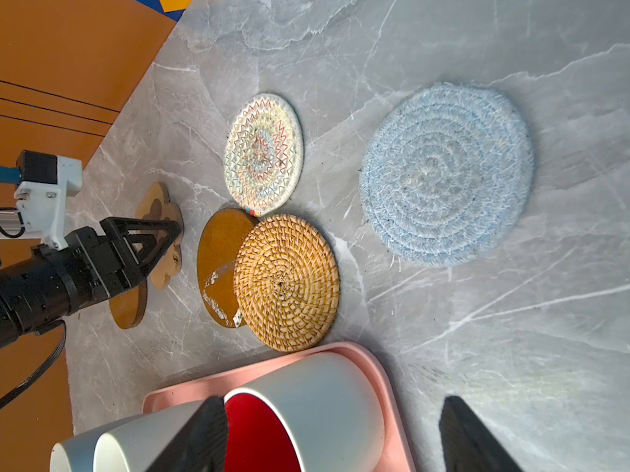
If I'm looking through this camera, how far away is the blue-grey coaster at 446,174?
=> ~19.5 centimeters
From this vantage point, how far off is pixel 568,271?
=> ~16.0 centimeters
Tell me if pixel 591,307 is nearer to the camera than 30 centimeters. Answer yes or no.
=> Yes
